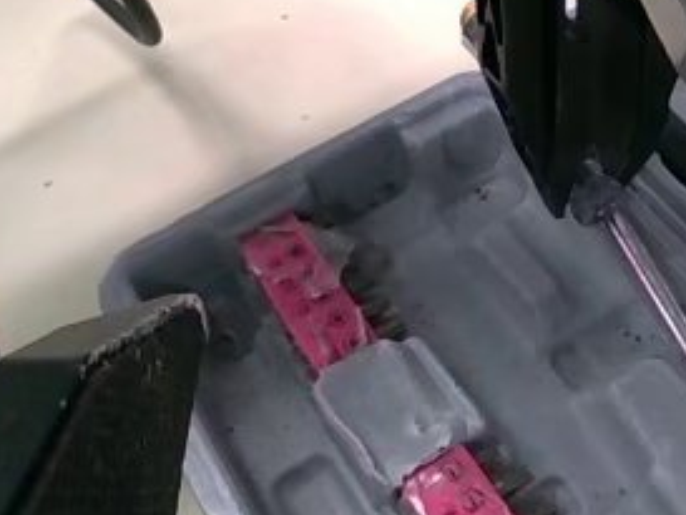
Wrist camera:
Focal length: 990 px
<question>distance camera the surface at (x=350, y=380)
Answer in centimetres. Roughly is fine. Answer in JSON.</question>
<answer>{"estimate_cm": 22}</answer>
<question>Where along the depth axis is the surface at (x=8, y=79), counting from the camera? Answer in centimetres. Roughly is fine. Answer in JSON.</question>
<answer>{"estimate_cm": 33}</answer>
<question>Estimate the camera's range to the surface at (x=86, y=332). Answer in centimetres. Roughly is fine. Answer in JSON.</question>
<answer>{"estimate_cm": 9}</answer>
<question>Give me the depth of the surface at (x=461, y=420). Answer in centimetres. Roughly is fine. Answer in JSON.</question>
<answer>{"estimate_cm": 21}</answer>
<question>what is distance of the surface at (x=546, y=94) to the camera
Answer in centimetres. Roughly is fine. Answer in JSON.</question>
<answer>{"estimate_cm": 19}</answer>
